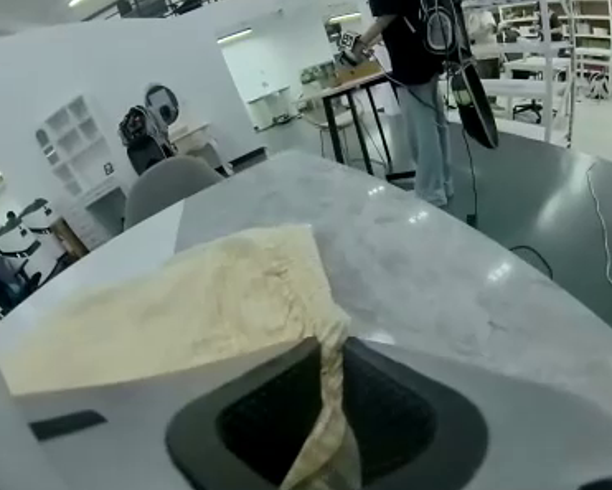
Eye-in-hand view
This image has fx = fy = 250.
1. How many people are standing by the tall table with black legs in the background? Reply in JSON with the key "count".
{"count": 1}
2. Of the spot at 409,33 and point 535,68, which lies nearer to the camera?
The spot at 409,33.
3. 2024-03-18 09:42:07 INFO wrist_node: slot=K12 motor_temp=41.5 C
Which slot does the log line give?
The log line gives the slot as K12.
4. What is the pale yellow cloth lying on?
a grey and white tabletop
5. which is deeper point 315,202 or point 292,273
Point 315,202.
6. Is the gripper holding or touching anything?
Yes, it is pinching a twisted part of a pale yellow cloth.
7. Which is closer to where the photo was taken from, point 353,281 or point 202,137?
Point 353,281.
